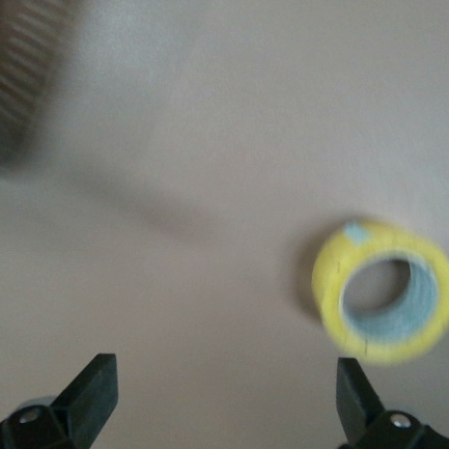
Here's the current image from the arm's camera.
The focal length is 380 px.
Prompt: Estimate the camera's range to the tape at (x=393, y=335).
(a) 2.5 in
(b) 5.5 in
(c) 25.9 in
(d) 11.9 in
Response: d

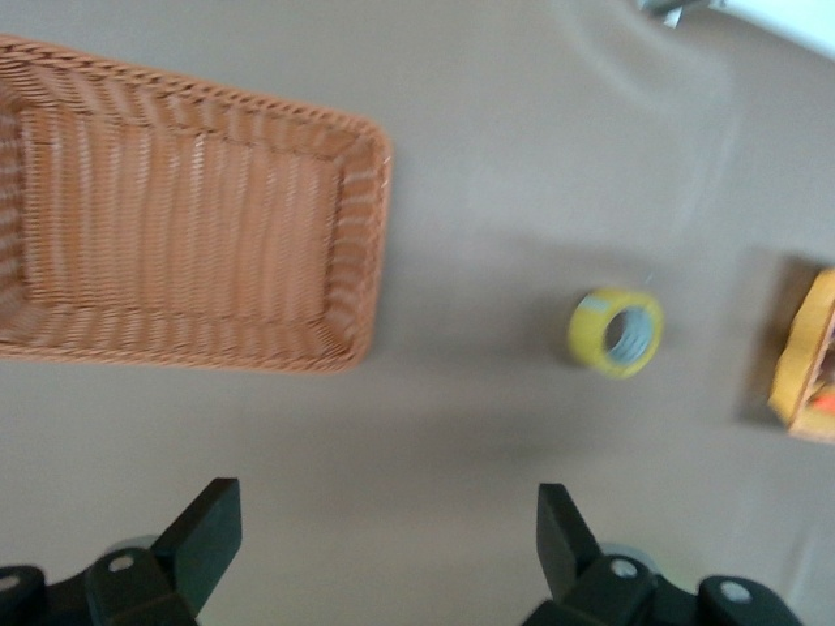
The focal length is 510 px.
Prompt: Estimate the camera's range to the brown woven basket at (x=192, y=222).
(a) 19.2 in
(b) 9.5 in
Response: a

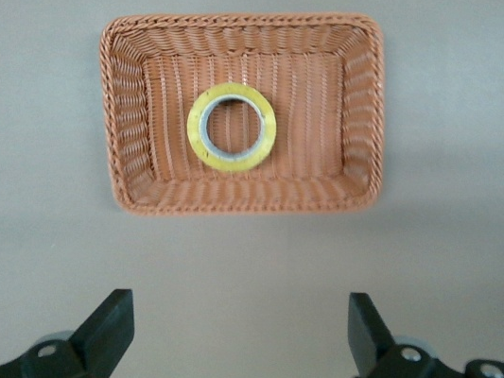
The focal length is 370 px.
Prompt: Estimate the camera's range to the brown woven basket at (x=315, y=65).
(a) 13.1 in
(b) 8.5 in
(c) 20.0 in
(d) 5.6 in
Response: c

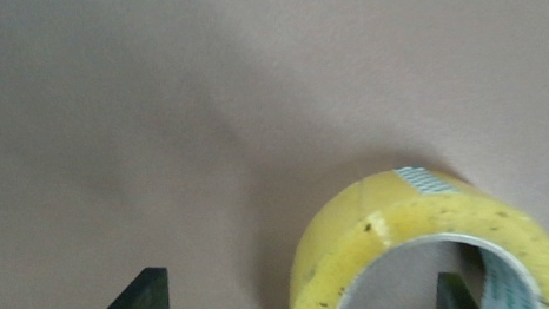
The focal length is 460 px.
Prompt: Estimate the camera's range to the tape.
(a) 6.0 in
(b) 12.6 in
Response: a

